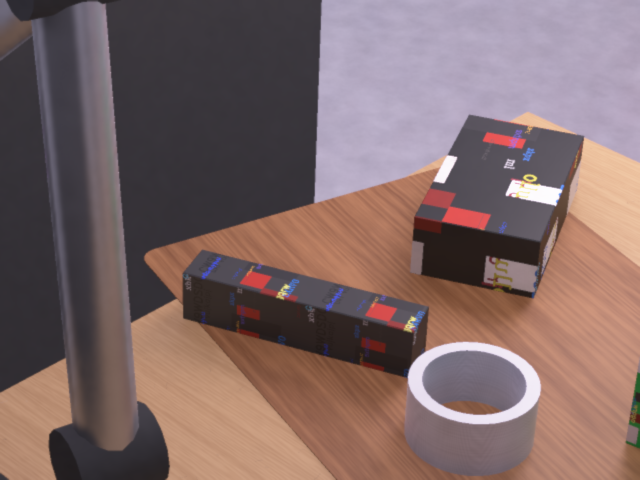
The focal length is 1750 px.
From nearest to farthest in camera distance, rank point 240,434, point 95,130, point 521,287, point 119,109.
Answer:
point 95,130
point 240,434
point 521,287
point 119,109

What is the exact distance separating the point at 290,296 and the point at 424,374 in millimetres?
134

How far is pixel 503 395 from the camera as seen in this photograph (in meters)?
1.308

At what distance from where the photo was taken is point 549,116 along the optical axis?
3.412 metres

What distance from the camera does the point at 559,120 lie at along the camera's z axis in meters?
3.400

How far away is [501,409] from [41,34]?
1.728ft

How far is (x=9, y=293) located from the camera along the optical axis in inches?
67.22

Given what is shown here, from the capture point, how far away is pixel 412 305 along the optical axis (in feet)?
4.423

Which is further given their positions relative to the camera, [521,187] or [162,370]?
[521,187]

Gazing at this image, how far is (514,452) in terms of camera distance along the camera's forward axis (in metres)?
1.253

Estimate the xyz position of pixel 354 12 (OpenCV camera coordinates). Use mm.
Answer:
(74, -491, 3769)

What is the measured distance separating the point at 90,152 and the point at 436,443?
0.396 m

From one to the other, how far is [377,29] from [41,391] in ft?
8.112

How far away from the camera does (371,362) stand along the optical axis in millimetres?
1350

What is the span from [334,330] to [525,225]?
0.194 metres

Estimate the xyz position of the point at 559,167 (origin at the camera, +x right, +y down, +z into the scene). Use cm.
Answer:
(20.6, -6.2, 150.7)

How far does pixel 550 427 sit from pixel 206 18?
2.116ft

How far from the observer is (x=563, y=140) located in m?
1.546

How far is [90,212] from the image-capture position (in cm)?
99.2

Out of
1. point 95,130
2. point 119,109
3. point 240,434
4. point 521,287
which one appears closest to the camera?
point 95,130

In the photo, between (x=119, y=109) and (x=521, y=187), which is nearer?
(x=521, y=187)

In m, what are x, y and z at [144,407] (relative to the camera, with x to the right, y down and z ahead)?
(-0.110, 0.105, 1.097)
